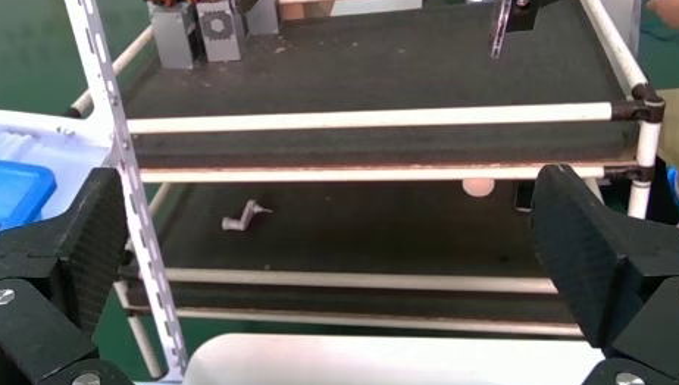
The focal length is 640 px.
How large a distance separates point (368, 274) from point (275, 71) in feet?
1.681

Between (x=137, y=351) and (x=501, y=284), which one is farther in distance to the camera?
(x=137, y=351)

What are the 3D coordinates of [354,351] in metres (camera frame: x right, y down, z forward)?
(0.017, 0.196, 0.807)

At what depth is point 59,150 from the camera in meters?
0.650

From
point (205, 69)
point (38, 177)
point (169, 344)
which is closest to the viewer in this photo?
point (38, 177)

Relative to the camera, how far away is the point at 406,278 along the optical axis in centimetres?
145.2

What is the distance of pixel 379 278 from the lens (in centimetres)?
146.1

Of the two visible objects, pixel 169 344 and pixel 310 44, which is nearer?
pixel 169 344

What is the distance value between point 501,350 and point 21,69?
3.632 metres

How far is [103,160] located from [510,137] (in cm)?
78.4

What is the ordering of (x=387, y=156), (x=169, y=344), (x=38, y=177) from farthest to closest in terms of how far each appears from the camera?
1. (x=387, y=156)
2. (x=169, y=344)
3. (x=38, y=177)

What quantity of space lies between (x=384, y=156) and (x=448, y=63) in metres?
0.360

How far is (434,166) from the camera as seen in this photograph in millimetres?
1175

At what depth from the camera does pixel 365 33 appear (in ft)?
5.268

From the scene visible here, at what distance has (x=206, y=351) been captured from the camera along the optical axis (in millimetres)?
823

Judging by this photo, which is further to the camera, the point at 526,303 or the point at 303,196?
the point at 303,196

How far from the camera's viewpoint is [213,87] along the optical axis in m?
1.414

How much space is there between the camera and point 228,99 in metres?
1.360

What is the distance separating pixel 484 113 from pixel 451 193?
1.863ft

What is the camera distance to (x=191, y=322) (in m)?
1.706

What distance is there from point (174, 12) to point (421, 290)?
0.873 metres

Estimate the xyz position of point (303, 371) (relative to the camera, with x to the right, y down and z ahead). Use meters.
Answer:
(-0.046, 0.216, 0.790)

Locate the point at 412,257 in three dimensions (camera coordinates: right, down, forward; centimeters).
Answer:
(16.5, 15.0, 151.6)
